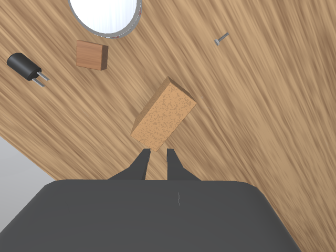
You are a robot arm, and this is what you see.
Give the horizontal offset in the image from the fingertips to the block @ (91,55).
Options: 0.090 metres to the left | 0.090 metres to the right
0.090 metres to the left
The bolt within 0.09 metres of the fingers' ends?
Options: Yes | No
No
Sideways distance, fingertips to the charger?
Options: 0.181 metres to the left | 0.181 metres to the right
0.181 metres to the left
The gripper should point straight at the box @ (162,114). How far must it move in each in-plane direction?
0.002 metres to the right; 0.018 metres up
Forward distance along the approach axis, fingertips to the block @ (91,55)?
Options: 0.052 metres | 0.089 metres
0.089 metres
